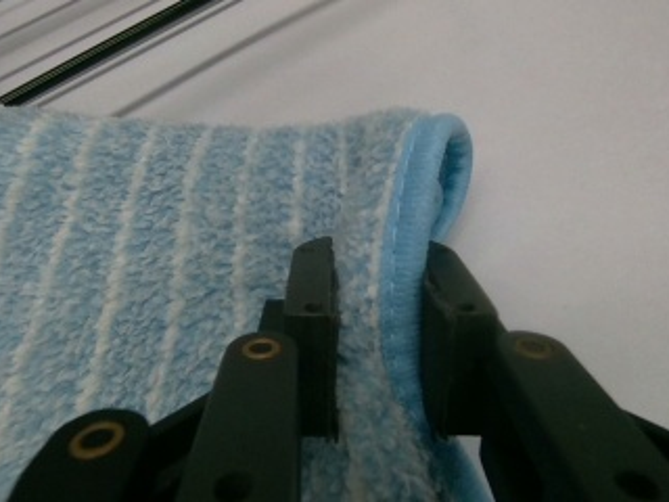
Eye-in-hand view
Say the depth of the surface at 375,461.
7.8 centimetres
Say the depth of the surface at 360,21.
15.5 centimetres
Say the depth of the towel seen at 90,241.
10.7 centimetres
